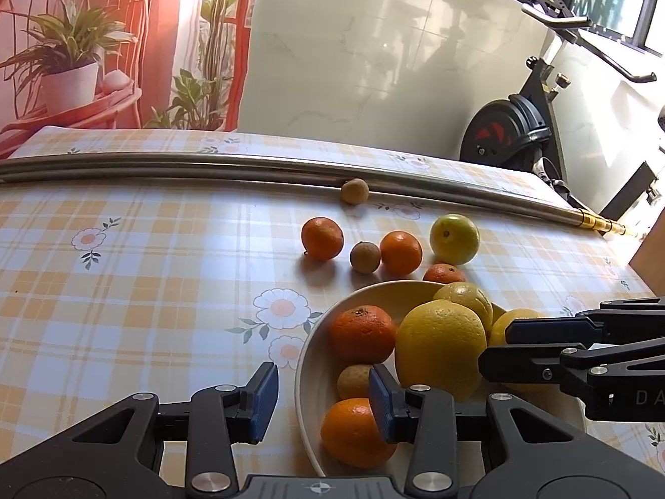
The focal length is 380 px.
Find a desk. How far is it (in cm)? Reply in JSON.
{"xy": [128, 295], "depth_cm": 23.9}
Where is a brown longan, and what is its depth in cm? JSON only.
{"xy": [365, 257], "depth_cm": 29.4}
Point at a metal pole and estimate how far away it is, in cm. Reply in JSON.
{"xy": [178, 164], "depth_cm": 35.0}
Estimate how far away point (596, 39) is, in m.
0.912
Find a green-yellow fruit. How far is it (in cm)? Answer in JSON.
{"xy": [454, 238], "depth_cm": 31.8}
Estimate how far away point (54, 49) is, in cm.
43.9
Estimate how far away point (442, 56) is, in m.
1.288
